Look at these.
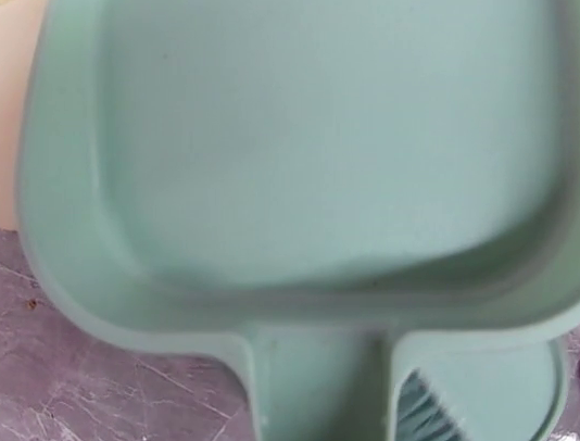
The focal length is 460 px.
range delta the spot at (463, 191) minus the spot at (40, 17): -8.7 centimetres
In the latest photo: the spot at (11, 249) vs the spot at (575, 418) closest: The spot at (575, 418)
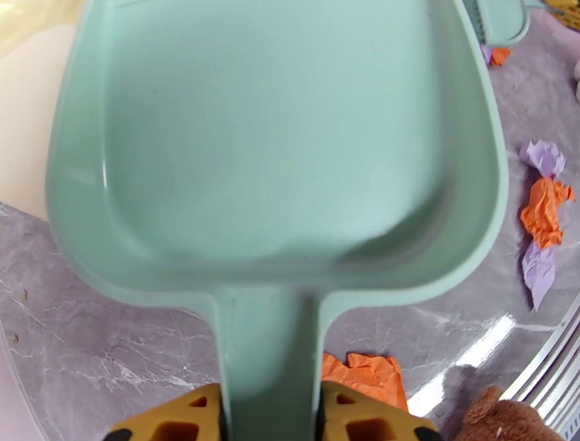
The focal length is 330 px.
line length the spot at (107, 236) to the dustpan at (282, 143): 6.5 centimetres
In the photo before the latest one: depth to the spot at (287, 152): 10.0 centimetres
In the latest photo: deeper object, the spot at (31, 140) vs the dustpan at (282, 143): The spot at (31, 140)
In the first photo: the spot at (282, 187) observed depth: 10.0 centimetres
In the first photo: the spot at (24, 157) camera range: 8.2 centimetres
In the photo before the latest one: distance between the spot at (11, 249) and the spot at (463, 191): 39.3 centimetres
